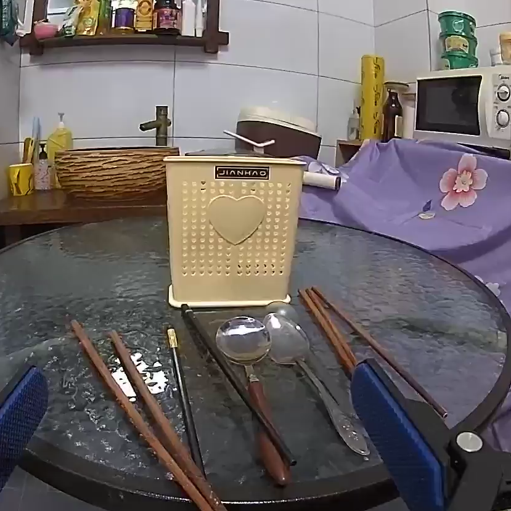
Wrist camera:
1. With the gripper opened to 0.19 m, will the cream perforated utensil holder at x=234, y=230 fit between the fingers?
Yes.
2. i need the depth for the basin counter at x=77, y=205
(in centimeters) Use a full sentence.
From where the picture was taken, the basin counter at x=77, y=205 is about 96.9 cm away.
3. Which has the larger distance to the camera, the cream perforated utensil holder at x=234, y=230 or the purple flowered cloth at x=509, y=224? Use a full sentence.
Checking the cream perforated utensil holder at x=234, y=230 against the purple flowered cloth at x=509, y=224, the farther from the camera turns out to be the purple flowered cloth.
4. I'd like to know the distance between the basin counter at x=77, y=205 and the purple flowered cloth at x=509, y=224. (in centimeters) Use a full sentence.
Between the basin counter at x=77, y=205 and the purple flowered cloth at x=509, y=224, the distance is 106.5 cm.
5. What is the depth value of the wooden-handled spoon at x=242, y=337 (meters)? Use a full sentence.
The wooden-handled spoon at x=242, y=337 is at a depth of 0.304 m.
